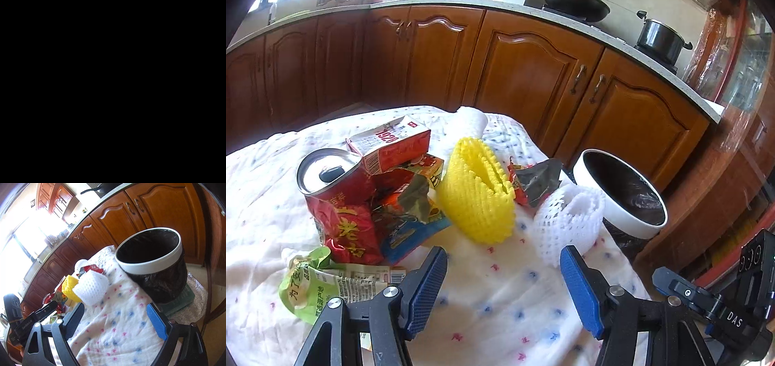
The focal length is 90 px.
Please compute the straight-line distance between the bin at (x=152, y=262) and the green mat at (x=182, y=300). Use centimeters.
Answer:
26.5
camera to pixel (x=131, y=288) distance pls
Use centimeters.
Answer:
18.4
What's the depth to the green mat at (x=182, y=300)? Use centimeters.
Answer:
26.9
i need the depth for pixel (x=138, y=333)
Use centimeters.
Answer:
11.5
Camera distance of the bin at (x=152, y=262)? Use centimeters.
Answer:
15.1
